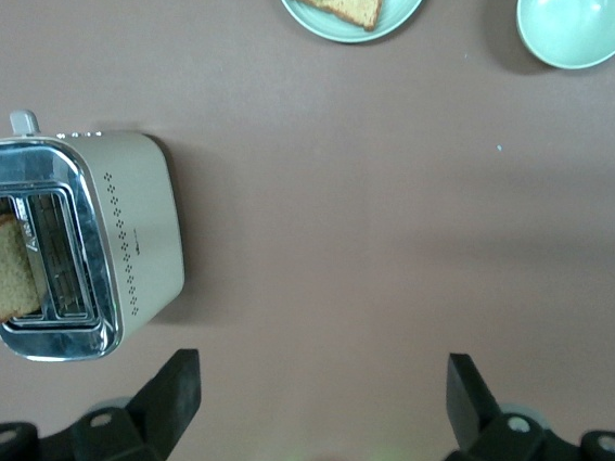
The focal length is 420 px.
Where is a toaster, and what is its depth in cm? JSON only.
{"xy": [88, 195], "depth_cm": 42.8}
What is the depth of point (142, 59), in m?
0.56
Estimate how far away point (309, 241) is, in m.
0.60
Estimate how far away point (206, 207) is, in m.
0.60
